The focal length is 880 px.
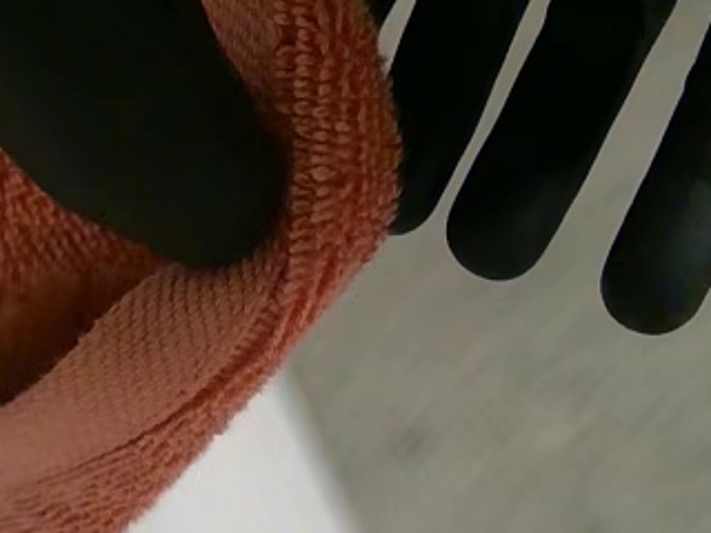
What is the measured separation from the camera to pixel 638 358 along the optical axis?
58.9 cm

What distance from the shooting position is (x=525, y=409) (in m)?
0.610

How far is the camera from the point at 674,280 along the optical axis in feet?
0.382

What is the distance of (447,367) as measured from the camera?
0.631 m

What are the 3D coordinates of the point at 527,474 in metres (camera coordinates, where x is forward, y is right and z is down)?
(0.605, 0.121, 0.146)

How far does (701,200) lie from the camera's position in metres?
0.117

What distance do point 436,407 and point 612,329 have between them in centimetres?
13.6

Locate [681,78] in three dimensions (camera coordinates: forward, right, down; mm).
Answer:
(599, 224, -129)

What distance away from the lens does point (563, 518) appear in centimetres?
59.4

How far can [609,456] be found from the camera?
588 millimetres

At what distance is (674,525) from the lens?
22.45 inches

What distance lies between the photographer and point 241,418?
572 millimetres

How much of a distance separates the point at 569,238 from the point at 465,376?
0.122m

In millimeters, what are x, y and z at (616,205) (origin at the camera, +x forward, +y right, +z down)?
(605, 182, -42)
